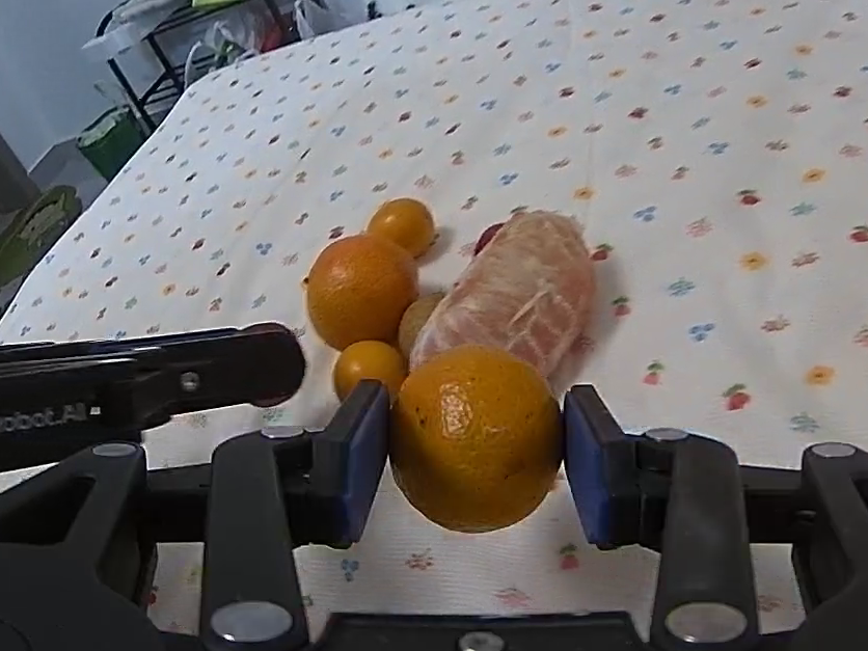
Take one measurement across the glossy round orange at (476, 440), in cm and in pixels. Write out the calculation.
Real size ≈ 3.2 cm
Opposite edges: (476, 346), (476, 533)
Apparent size = 533 - 346 = 187 px
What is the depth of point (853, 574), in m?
0.06
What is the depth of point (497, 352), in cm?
13.2
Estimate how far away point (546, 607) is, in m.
0.17
